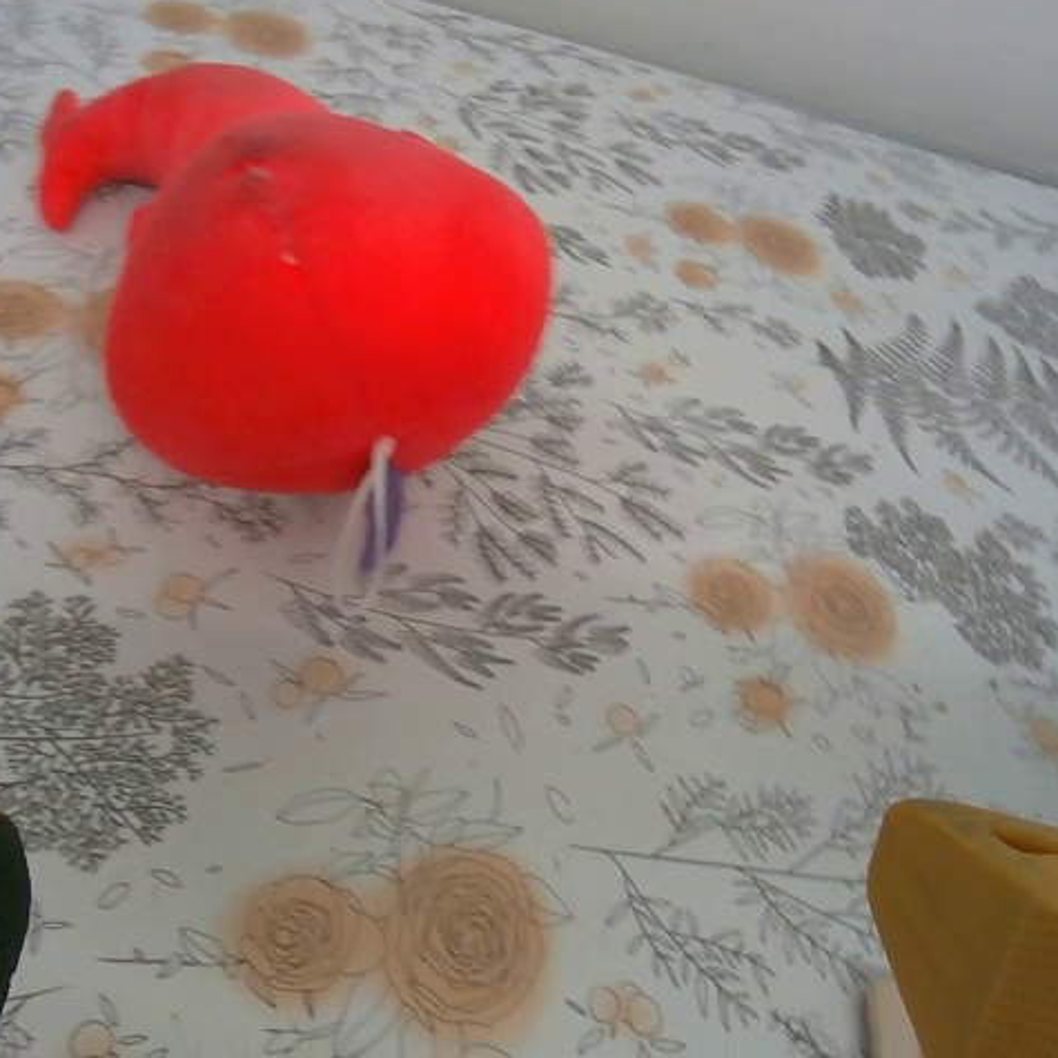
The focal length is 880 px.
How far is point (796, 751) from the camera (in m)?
0.268
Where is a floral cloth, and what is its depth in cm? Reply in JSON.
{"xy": [785, 562], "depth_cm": 30.7}
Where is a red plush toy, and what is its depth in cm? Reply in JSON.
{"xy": [335, 290], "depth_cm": 20.4}
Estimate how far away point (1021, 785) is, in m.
0.278
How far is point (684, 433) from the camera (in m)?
0.331
